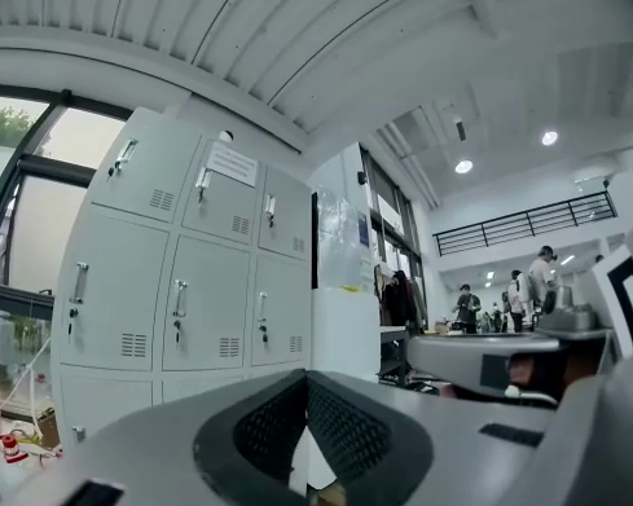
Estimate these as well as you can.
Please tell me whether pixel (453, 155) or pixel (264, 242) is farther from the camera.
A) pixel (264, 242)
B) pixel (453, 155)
B) pixel (453, 155)

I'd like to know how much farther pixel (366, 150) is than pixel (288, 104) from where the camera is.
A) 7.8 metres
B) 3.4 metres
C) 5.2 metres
B) 3.4 metres

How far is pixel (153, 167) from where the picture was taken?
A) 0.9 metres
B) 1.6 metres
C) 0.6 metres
C) 0.6 metres

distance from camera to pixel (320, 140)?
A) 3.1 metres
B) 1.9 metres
B) 1.9 metres

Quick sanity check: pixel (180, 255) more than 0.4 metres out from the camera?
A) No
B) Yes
B) Yes

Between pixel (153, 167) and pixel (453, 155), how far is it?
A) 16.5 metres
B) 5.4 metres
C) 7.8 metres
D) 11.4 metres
C) 7.8 metres

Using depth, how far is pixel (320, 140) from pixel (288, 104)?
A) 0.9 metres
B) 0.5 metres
B) 0.5 metres

